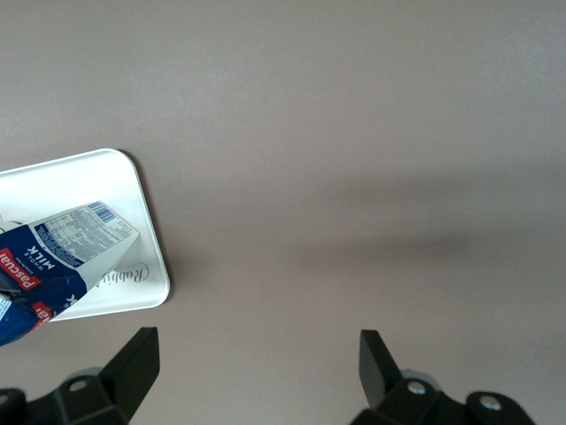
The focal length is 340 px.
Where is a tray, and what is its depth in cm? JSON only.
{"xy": [38, 190], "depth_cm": 46.1}
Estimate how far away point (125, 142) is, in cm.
43.2
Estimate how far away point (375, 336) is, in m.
0.138
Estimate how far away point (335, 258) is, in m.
0.437
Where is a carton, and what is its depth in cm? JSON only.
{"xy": [57, 256], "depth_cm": 35.7}
